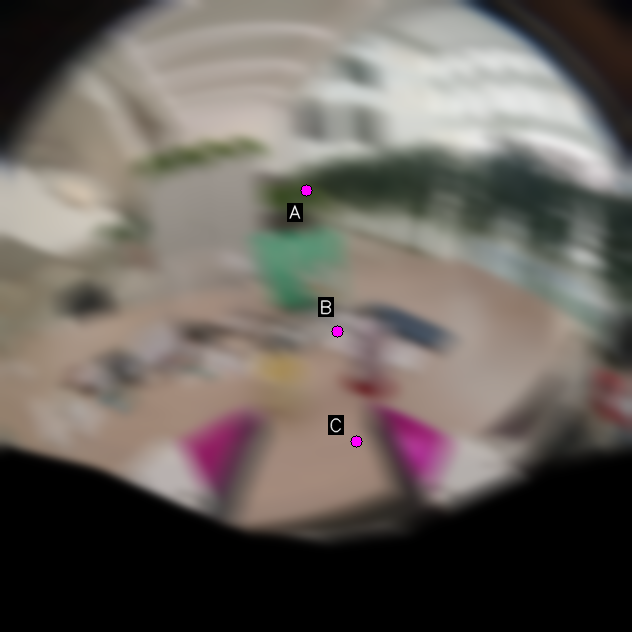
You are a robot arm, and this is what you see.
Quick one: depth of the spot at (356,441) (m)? Approximately 0.383 meters.
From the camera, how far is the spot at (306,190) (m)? Maybe 2.977 meters.
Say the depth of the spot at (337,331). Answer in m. 0.711 meters or so.
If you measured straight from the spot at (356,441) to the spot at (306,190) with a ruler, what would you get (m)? It comes to 3.202 meters.
